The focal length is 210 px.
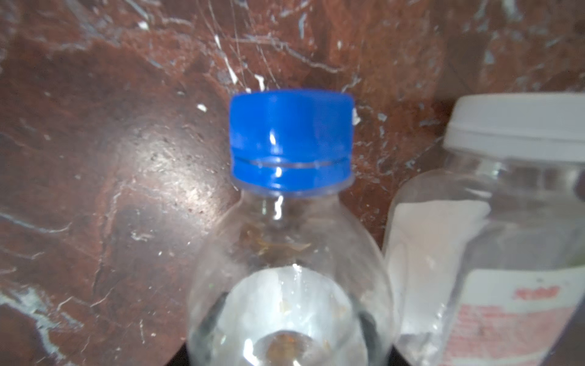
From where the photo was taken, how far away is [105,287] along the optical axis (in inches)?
4.25

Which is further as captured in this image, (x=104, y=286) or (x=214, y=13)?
(x=104, y=286)

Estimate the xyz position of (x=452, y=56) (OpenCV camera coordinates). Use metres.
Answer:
(0.071, -0.050, 0.086)

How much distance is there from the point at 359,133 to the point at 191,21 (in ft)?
0.254

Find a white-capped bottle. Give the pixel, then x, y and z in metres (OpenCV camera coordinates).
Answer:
(490, 253), at (0.067, 0.021, 0.067)

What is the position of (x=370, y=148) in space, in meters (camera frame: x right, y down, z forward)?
(0.040, -0.016, 0.096)

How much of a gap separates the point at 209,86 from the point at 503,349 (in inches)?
5.80

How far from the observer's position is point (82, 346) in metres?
0.120

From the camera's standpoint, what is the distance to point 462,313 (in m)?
0.072

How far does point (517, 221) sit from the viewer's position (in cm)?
6.7

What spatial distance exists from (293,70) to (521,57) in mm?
99

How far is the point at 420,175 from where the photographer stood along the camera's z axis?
0.102 metres

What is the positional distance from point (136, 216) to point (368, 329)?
106mm

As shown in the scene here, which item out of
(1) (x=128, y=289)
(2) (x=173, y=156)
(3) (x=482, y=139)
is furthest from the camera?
(1) (x=128, y=289)

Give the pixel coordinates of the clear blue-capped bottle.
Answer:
(285,253)

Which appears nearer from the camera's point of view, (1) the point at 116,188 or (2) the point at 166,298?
(1) the point at 116,188

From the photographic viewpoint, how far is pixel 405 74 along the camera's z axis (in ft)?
0.285

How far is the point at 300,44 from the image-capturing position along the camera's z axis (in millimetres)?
79

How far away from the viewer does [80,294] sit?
108mm
